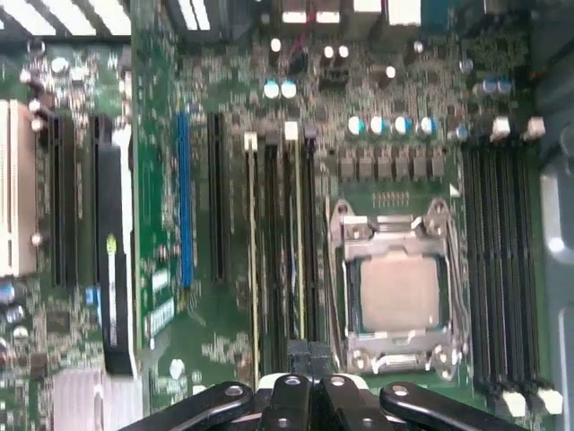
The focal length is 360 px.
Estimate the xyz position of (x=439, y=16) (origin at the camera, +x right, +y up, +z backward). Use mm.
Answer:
(88, 116, -200)

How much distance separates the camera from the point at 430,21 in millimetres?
202

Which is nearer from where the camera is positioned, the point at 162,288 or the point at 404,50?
the point at 162,288

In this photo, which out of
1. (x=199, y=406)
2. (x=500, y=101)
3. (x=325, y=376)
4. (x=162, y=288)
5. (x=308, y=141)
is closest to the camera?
(x=199, y=406)

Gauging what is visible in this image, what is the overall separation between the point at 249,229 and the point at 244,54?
3.86 inches

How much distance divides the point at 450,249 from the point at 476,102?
8.7 centimetres

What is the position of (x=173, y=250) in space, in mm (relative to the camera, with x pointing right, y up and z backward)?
(-52, -14, -166)

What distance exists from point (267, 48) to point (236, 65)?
0.020m

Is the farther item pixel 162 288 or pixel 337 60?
pixel 337 60

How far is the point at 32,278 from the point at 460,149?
0.809ft

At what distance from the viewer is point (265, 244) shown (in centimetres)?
19.2

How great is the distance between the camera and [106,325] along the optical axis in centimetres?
12.2

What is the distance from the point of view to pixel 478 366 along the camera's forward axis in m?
0.199

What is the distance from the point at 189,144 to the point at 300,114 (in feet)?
0.206

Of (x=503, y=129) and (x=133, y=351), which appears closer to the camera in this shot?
(x=133, y=351)

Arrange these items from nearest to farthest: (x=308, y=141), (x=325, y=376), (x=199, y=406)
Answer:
(x=199, y=406) < (x=325, y=376) < (x=308, y=141)

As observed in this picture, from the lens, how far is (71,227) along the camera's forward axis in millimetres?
185

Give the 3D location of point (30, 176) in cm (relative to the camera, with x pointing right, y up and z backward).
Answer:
(-13.2, 2.3, -18.1)

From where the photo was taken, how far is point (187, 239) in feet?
0.617

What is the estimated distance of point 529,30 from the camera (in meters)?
0.209

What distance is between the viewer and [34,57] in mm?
190

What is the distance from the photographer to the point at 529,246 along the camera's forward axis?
0.670ft

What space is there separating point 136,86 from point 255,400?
11.0 cm
